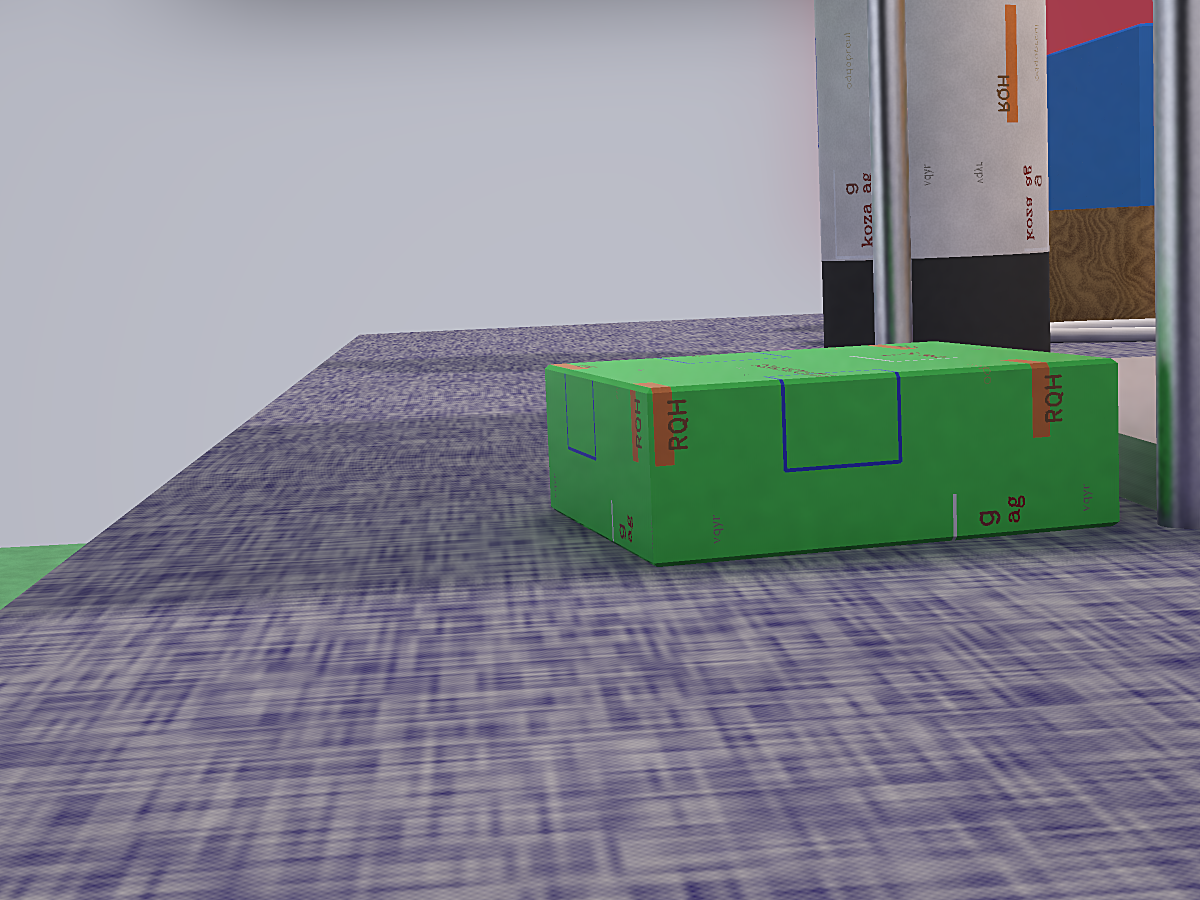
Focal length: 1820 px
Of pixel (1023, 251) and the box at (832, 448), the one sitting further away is pixel (1023, 251).
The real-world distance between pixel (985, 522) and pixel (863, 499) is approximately 0.022 meters.
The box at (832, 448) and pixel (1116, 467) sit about 0.051 meters from each other.
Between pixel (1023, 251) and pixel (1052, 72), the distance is 2.071 meters.
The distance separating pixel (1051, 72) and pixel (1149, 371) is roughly 2.293 meters.
